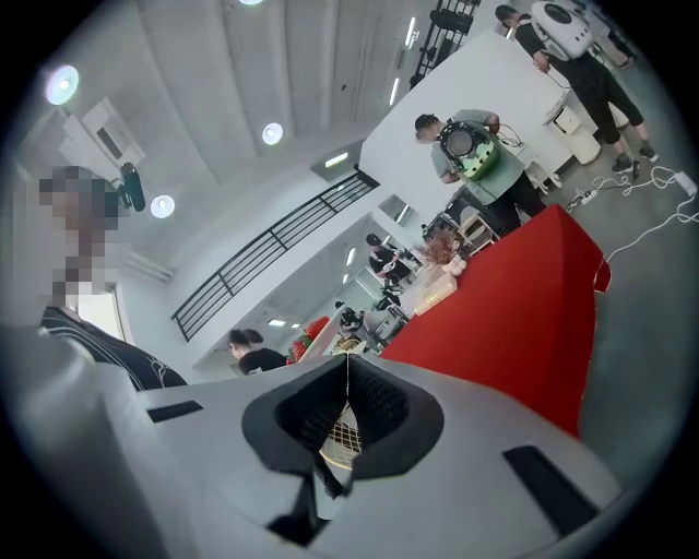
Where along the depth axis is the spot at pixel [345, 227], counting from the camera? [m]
Somewhere near 3.557 m.
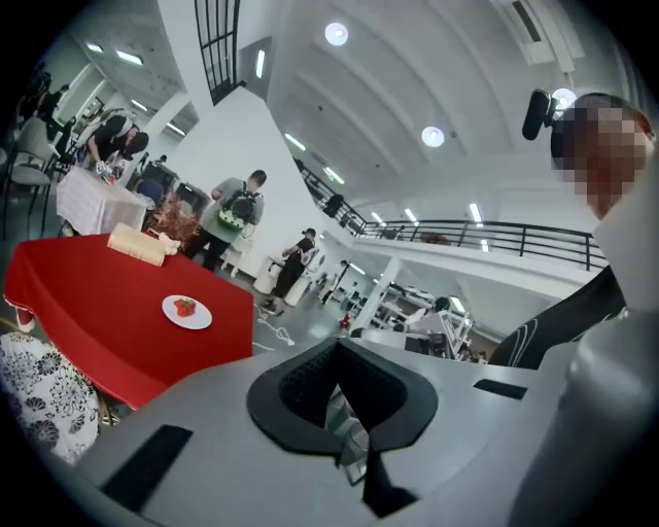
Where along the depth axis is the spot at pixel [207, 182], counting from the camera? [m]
Somewhere near 2.346 m.
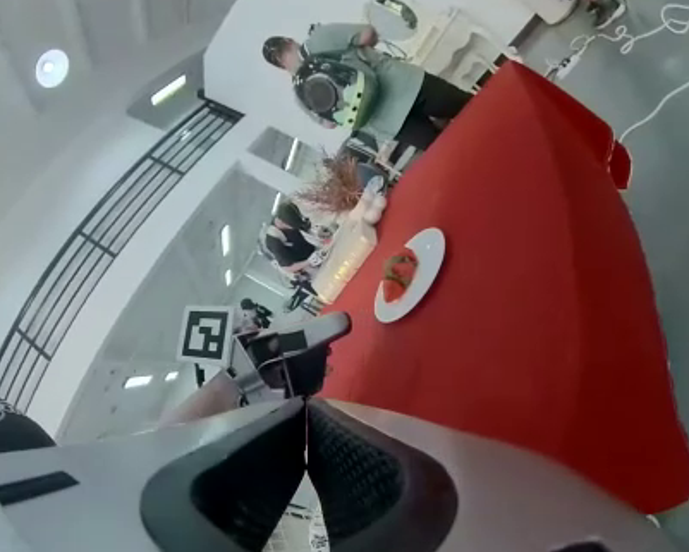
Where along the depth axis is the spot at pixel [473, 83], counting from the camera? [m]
Somewhere near 2.100 m.
